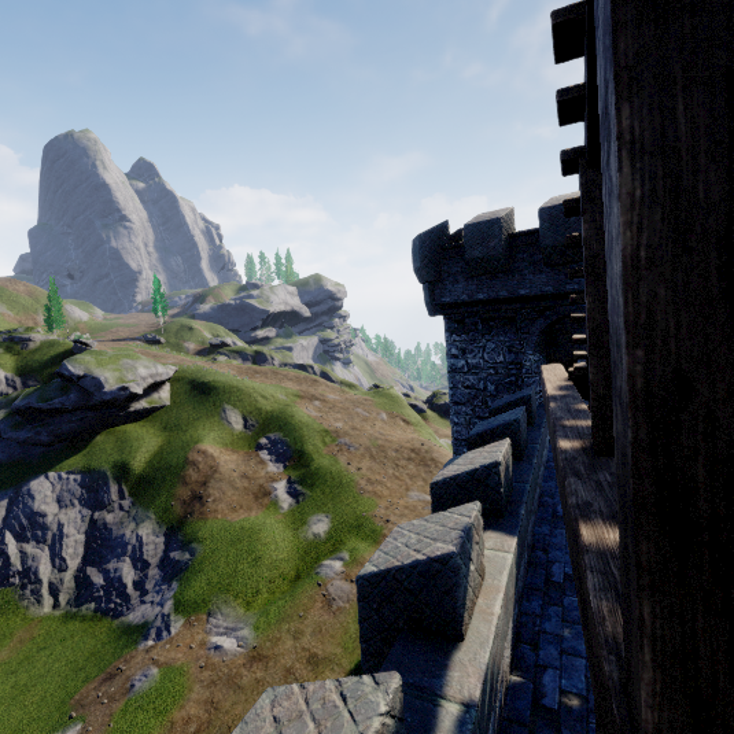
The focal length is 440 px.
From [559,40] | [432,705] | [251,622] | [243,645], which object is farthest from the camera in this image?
[251,622]

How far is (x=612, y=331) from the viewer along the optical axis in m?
0.85

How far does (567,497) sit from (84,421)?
49490 mm

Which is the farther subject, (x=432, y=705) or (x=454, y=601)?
(x=454, y=601)

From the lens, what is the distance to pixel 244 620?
24.2 metres

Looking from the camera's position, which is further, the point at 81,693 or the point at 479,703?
the point at 81,693

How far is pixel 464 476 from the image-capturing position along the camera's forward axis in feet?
25.3

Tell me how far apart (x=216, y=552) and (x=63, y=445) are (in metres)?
22.5

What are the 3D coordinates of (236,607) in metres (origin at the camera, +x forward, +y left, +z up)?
(25.80, 7.55, -13.71)

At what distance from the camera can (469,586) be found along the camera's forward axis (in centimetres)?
519

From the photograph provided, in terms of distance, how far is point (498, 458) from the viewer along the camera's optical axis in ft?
24.7

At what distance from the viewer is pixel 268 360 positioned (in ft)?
233

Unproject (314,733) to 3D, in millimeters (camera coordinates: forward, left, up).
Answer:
(2992, 348, -2371)

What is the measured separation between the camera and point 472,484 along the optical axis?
7.68 m

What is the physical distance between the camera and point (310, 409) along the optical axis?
49.3 m

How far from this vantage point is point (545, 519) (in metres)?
9.70

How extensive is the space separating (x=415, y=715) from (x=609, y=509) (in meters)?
3.32

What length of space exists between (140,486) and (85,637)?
12228 millimetres

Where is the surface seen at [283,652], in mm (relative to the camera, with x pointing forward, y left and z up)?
(21337, 3991, -13344)

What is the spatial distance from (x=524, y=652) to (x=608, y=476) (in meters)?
5.12

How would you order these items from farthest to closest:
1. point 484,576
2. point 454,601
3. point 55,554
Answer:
point 55,554 > point 484,576 > point 454,601

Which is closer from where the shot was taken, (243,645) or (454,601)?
(454,601)

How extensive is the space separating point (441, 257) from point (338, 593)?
18857 millimetres
